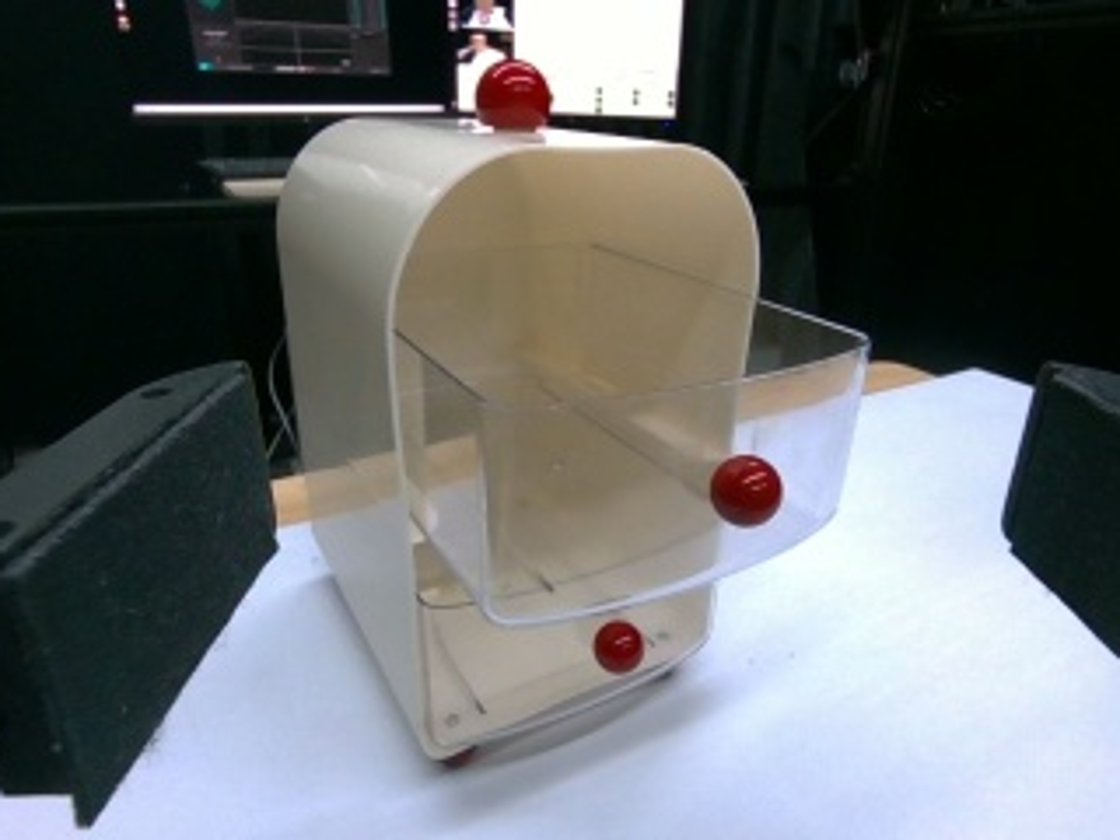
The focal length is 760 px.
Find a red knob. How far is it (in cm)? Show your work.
Position in the image: (750, 491)
Opposite edges: (712, 491), (782, 491)
Size in the image = 782 - 712 = 70 px
Real size ≈ 1.6 cm
Distance from the camera = focal length · real size / size in the image = 760 · 1.6 / 70 = 17.4 cm
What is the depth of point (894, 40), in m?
1.404
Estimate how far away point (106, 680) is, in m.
0.063
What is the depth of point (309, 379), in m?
0.304
